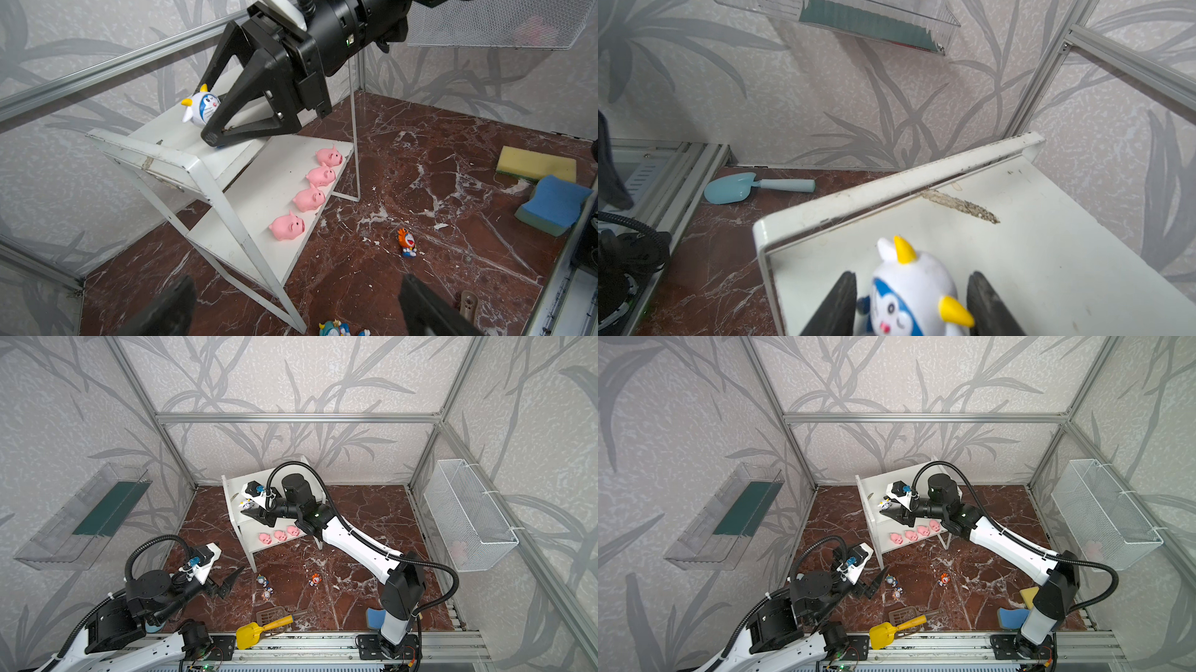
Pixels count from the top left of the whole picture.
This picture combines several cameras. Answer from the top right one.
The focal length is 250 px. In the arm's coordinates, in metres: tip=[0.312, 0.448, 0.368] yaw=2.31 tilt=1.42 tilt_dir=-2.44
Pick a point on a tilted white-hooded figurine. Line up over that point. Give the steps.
Tilted white-hooded figurine: pixel (916, 299)
Going straight down, the gripper lands at: (906, 282)
Error right in the image ≈ -0.001 m
Error up in the image ≈ -0.015 m
Image right, in the arm's axes = (cos(yaw), sin(yaw)) = (cos(2.31), sin(2.31)) = (-0.674, 0.739)
Image up, in the arm's axes = (-sin(yaw), cos(yaw)) = (-0.739, -0.674)
Move = error right · image right + error up · image up = -0.001 · (-0.674, 0.739) + (-0.015) · (-0.739, -0.674) = (0.012, 0.009) m
Goal = tip + move = (0.312, 0.448) + (0.012, 0.009) = (0.324, 0.457) m
Length of the move = √(0.012² + 0.009²) = 0.015 m
Lined up before moving (within 0.02 m)? 0.015 < 0.02, so yes
